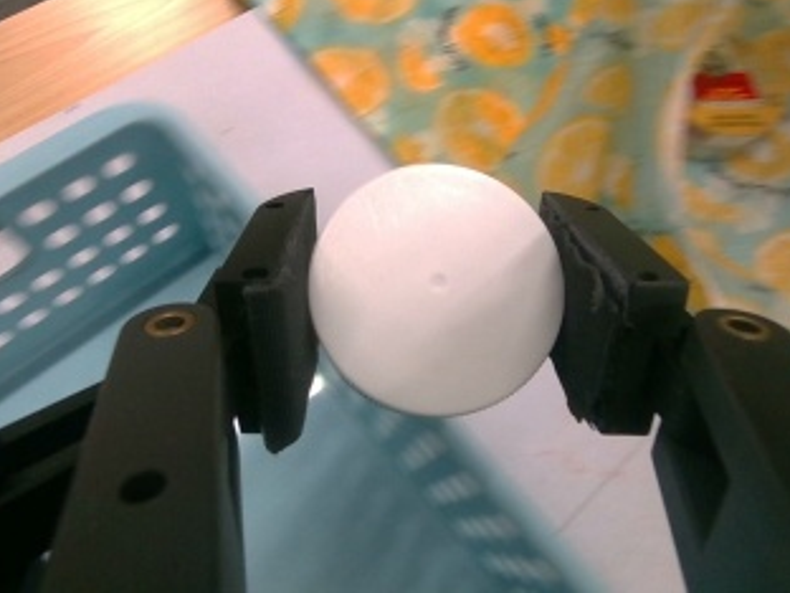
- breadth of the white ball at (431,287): 3.8cm.
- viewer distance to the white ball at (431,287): 7.8cm.
